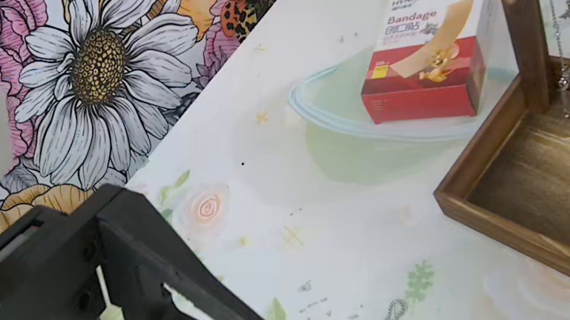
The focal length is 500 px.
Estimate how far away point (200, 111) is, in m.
0.748
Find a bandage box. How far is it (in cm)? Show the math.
Pixel: (427, 56)
Edges: (375, 42), (485, 59)
Size in pixels = √((485 − 375)² + (59 − 42)²) = 111 px
Actual size ≈ 10.9 cm
Depth = focal length × actual size / size in pixels = 500 × 10.9 / 111 = 49.1 cm
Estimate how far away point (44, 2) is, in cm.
67.0
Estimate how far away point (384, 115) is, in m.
0.528
